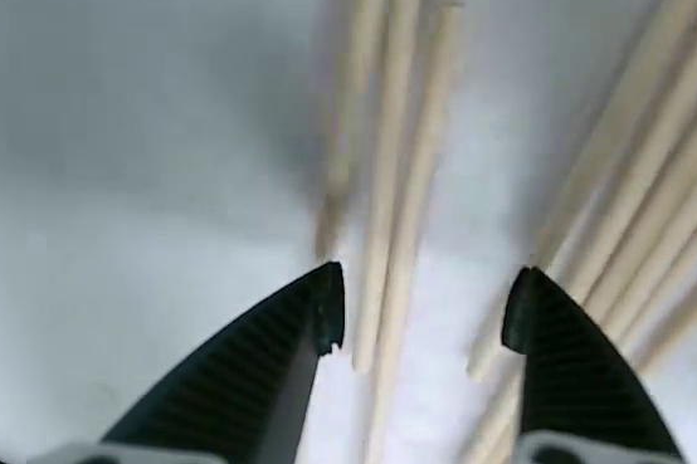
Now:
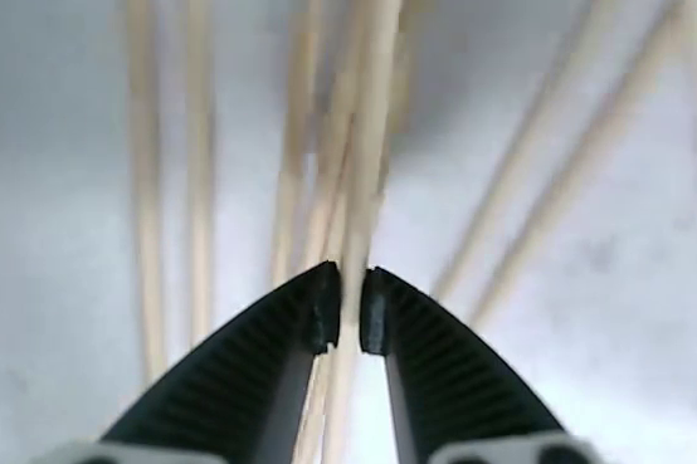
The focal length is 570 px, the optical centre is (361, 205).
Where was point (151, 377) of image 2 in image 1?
hidden
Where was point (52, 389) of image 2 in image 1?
hidden
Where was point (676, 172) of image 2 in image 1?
out of view
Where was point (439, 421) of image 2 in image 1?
on the gripper
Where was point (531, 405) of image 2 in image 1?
on the gripper
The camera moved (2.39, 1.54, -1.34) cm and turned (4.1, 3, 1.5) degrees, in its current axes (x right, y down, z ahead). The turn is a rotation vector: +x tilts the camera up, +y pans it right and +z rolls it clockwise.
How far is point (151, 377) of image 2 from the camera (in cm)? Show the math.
In image 1: hidden, so can't triangulate
Estimated depth ≈ 17.0 cm
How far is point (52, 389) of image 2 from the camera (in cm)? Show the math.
In image 1: hidden, so can't triangulate
Estimated depth ≈ 17.0 cm
